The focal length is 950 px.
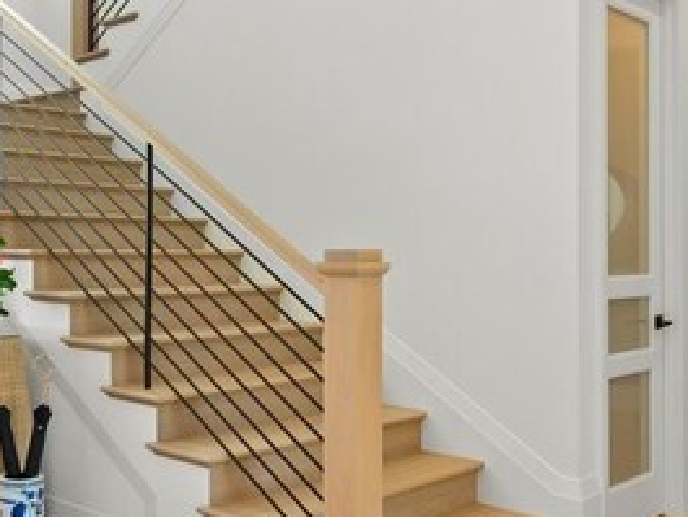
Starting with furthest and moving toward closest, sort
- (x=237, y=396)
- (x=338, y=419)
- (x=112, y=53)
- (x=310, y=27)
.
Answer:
1. (x=112, y=53)
2. (x=310, y=27)
3. (x=237, y=396)
4. (x=338, y=419)

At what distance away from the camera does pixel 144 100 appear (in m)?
4.89

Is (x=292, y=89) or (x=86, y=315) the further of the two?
(x=292, y=89)

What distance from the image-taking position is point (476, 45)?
3.72m

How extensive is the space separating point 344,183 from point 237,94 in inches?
29.9

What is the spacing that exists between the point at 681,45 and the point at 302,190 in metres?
1.67

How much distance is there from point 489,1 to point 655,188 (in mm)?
1127

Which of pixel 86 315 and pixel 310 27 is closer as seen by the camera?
pixel 86 315

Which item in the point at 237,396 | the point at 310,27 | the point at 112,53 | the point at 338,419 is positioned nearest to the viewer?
the point at 338,419

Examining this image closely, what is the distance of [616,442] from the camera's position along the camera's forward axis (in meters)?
3.96

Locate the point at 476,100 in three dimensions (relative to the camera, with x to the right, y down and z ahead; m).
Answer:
(0.48, -0.60, 3.73)

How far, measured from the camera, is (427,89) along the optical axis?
12.7ft

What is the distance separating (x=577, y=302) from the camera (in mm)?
3503

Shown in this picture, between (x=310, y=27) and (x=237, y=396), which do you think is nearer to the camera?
(x=237, y=396)

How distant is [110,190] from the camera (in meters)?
4.56

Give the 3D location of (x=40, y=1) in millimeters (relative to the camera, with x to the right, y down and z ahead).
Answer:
(-1911, -1624, 5766)

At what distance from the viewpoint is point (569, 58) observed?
348 centimetres

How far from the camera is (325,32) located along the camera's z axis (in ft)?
13.7

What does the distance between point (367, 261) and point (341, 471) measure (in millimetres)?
578

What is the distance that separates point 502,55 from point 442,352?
1152 mm

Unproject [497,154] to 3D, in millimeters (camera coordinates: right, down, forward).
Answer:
(548, -386, 3680)

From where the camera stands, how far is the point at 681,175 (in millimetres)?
4240

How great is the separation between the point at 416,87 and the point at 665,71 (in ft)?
3.57
